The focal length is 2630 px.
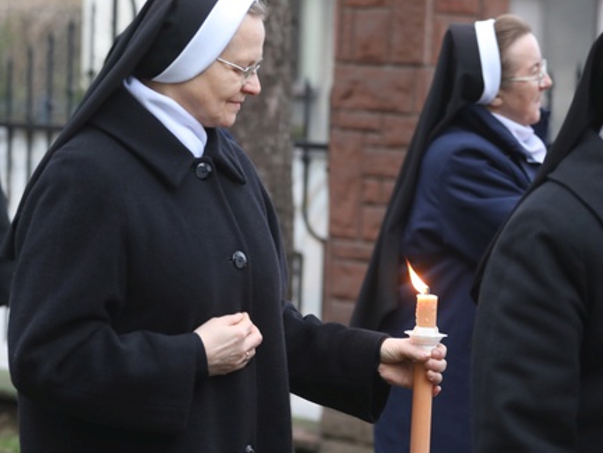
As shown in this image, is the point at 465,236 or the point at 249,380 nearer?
the point at 249,380

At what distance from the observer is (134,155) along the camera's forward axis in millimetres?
5344

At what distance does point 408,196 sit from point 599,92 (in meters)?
2.82

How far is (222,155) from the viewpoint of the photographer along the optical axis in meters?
5.58

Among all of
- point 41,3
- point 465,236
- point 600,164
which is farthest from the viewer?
point 41,3

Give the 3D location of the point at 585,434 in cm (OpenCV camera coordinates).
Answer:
(54, 39, 497)

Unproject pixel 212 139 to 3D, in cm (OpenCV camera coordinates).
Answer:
(-19, -19, 560)

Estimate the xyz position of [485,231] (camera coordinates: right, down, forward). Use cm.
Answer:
(54, 1, 769)

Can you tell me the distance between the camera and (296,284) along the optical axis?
1480 cm

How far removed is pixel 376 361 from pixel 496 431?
0.83 meters

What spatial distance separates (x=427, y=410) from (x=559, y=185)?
0.50 meters

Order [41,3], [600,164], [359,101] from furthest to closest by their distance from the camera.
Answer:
[41,3] → [359,101] → [600,164]

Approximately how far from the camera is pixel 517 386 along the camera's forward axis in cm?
490

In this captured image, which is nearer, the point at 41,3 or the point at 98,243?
the point at 98,243

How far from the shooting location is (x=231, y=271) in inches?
213

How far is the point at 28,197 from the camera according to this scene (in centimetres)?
534

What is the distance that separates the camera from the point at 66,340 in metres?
5.13

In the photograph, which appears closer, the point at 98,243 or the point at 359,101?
the point at 98,243

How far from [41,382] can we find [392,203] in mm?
2995

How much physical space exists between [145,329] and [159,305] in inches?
2.3

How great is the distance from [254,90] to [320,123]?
29.8 metres

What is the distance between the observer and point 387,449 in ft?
25.9

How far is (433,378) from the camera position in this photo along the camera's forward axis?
5222mm
